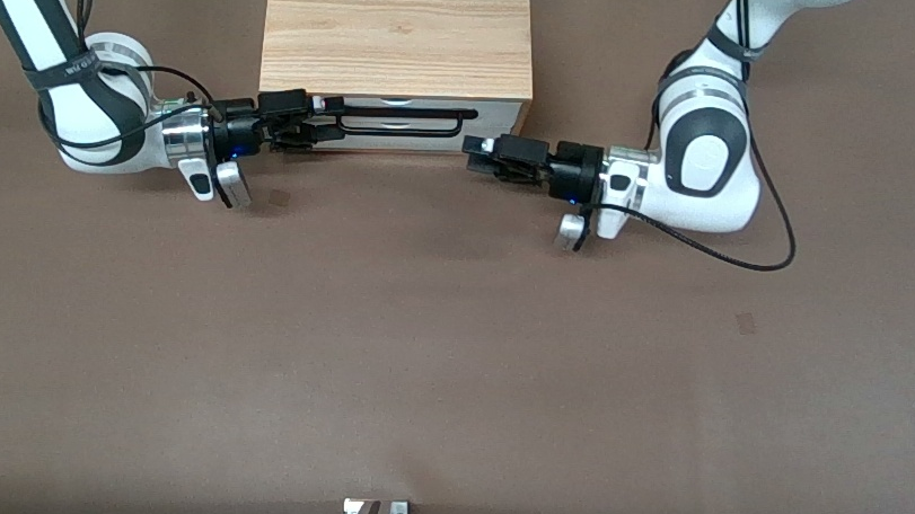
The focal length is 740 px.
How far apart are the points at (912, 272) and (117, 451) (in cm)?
115.7
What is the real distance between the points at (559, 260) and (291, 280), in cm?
39.2
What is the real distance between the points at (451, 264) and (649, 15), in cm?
53.5
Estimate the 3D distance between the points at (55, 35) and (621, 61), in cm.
84.3
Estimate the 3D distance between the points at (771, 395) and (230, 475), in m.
0.748
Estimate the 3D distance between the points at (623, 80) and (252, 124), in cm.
61.1
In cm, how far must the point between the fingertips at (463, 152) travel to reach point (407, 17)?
19.2
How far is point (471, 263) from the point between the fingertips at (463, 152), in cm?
20.0
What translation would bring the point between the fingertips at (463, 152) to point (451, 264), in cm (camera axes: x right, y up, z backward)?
-0.4, -15.9, -12.1
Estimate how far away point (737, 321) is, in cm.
105.0
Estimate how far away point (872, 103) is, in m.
1.163
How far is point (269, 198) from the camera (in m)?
1.115
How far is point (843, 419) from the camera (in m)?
1.007
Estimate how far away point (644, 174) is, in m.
0.872
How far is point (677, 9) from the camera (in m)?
1.209
